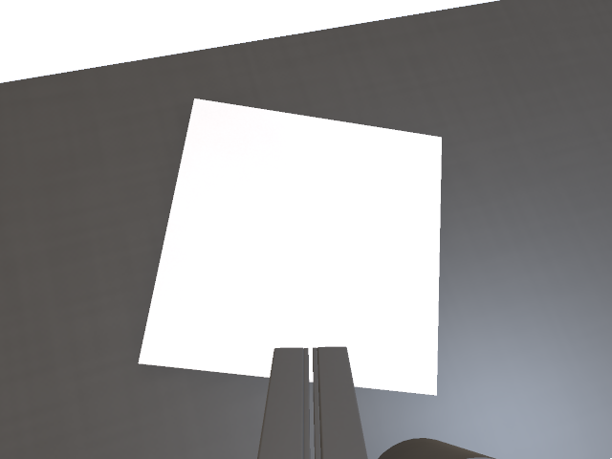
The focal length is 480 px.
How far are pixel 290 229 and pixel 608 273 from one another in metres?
0.137

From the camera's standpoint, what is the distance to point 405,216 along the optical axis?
0.193m

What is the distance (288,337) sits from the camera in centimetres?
17.4

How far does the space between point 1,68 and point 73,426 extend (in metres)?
0.146

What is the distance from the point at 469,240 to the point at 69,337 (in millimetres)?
158

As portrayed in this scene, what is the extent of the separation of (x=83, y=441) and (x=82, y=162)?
4.05 inches

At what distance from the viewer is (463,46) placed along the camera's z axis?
228mm

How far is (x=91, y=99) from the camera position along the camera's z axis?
0.199 m

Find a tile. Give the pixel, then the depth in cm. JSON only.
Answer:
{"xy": [300, 248], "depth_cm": 18.5}

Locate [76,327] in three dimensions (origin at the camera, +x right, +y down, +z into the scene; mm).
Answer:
(-81, 35, 172)

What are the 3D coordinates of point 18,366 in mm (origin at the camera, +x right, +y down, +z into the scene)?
(-98, 47, 166)

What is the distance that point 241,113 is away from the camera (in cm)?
20.0

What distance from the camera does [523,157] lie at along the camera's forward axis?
8.36 inches

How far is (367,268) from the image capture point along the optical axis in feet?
0.607

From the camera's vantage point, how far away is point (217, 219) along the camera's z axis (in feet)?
0.607
